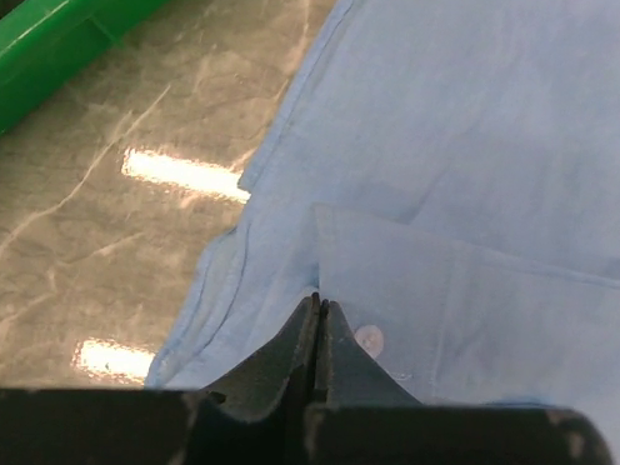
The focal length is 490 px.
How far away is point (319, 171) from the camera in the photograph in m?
0.238

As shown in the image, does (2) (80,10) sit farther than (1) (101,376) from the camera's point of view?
No

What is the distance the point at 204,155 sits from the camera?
238mm

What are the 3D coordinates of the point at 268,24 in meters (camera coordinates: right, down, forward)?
(-0.020, -0.099, 0.239)

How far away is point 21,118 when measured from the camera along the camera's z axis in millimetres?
238

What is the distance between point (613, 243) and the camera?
23.8 cm

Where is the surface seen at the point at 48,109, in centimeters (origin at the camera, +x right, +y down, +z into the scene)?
(-12.2, -5.7, 23.8)

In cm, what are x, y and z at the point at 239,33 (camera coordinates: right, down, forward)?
(-3.3, -9.5, 23.9)

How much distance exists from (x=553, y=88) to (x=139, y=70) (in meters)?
0.202

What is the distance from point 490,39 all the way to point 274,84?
0.109 metres

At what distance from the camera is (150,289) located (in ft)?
0.781

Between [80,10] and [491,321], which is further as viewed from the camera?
[491,321]

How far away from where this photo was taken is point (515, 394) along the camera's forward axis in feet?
0.753

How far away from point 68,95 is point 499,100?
0.207 meters

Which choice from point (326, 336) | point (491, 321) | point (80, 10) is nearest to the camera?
point (326, 336)

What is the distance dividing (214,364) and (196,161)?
97 millimetres

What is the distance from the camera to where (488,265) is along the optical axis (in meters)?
0.236

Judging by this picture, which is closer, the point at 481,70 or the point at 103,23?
the point at 103,23

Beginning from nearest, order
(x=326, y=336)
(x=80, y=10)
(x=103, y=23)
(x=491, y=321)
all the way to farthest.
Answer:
(x=326, y=336)
(x=80, y=10)
(x=103, y=23)
(x=491, y=321)

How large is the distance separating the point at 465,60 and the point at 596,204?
0.098 meters

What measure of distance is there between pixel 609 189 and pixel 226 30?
0.673 ft

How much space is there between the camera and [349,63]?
23.9cm

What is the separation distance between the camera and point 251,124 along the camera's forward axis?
0.239m
